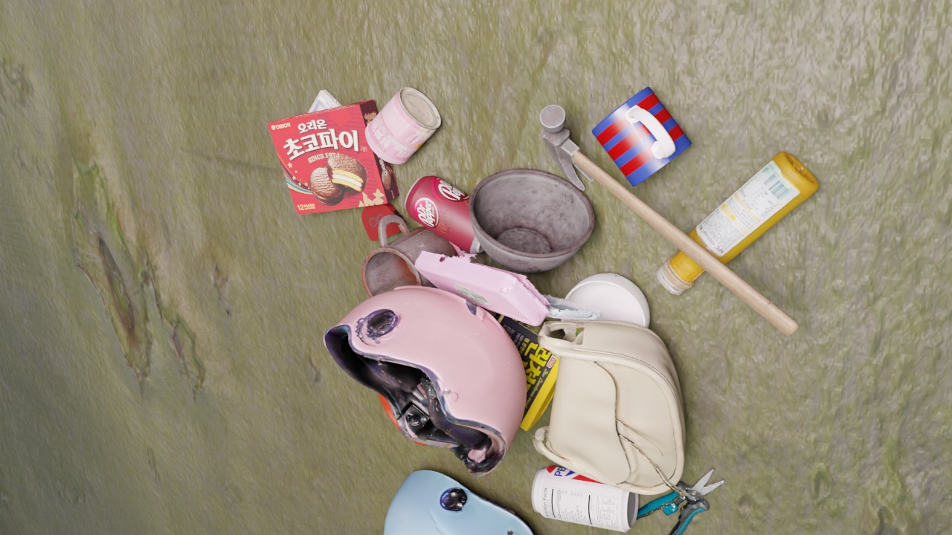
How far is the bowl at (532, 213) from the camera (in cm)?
80.2
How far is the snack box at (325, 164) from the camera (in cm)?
93.6
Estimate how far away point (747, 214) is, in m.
0.703
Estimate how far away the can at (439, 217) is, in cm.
87.5
